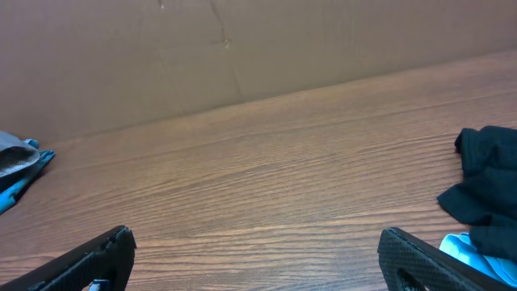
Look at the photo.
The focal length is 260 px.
The straight-line distance between the gripper tips and the black cloth at x=478, y=201 is 0.275 meters.
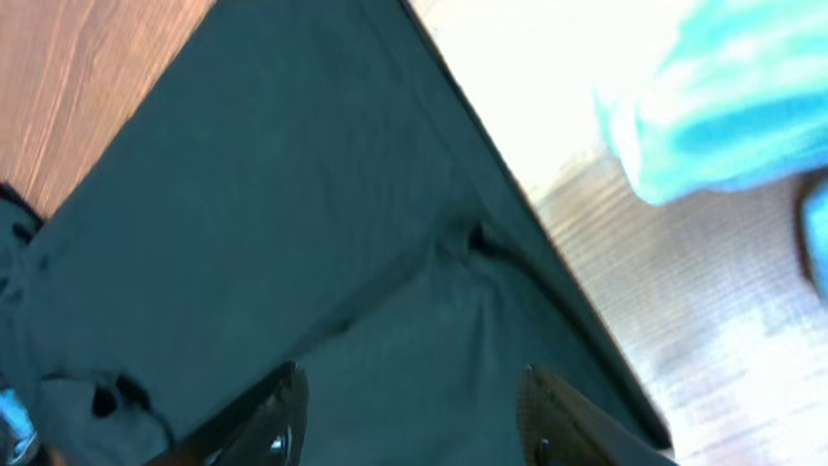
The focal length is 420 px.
The straight-line distance between the gripper tips and the fabric at x=294, y=224 is 0.188 meters.
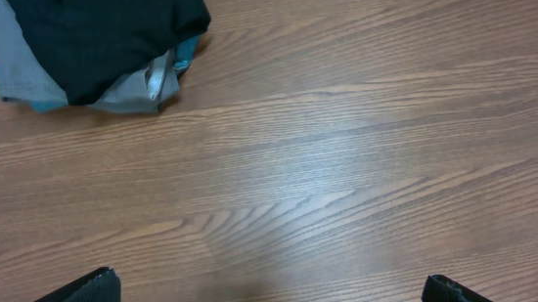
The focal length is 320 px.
The straight-line distance between the gripper tips and the black cloth at x=97, y=36 is 0.405 meters.
